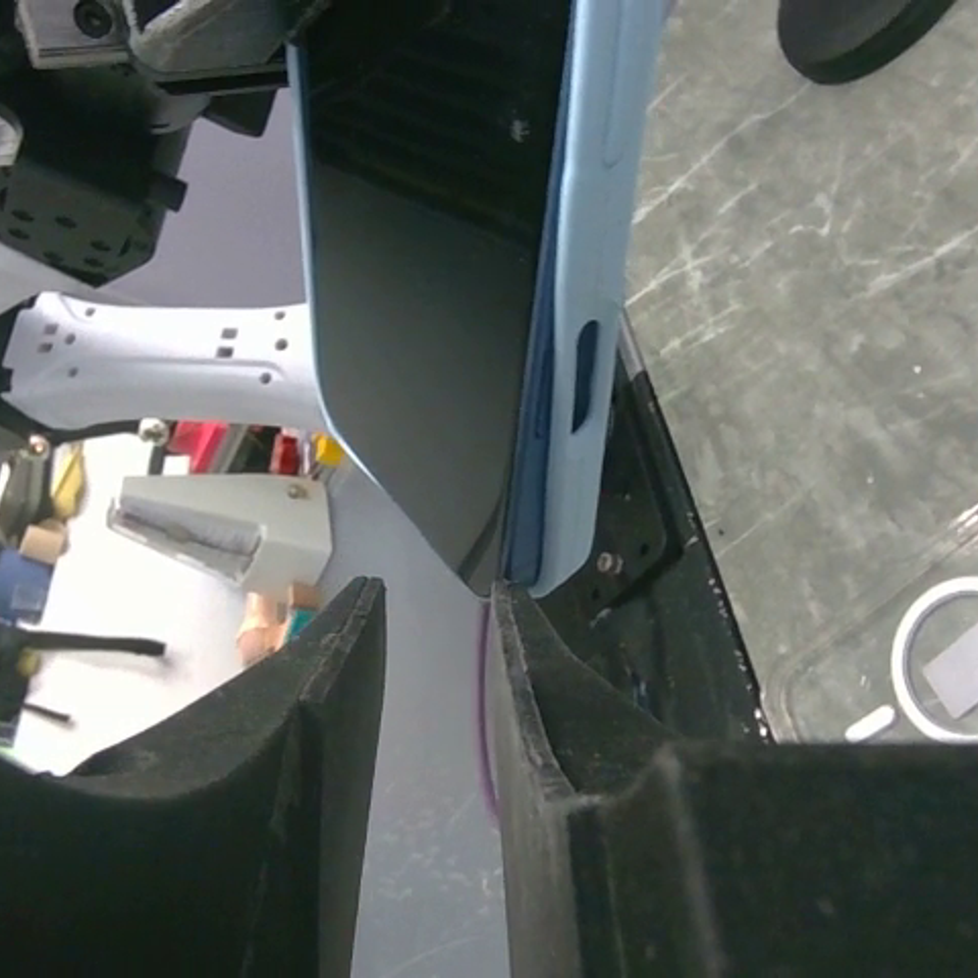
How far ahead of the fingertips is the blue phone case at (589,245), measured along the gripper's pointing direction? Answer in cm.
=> 1.1 centimetres from the fingertips.
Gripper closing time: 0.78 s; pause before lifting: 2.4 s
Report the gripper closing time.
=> The gripper closing time is 0.78 s.
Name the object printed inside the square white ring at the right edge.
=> The ring is round, not square.
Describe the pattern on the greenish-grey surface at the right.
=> Marble-like white veins
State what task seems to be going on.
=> A robot seems to be handling a phone or its light blue case.
